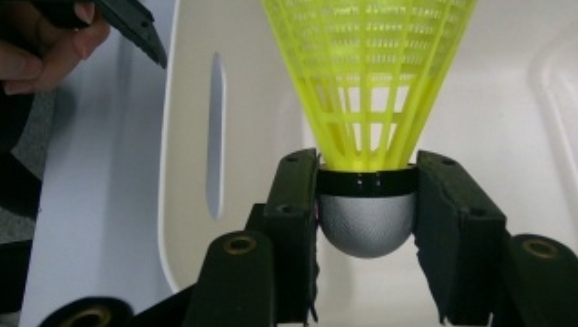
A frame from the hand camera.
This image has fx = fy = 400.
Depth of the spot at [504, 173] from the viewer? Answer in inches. 10.2
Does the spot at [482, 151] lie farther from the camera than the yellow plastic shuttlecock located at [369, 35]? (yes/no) yes
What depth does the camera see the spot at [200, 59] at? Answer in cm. 17.4
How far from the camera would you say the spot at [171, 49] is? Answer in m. 0.150
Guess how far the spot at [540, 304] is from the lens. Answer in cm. 5.3
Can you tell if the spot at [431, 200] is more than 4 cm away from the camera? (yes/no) yes
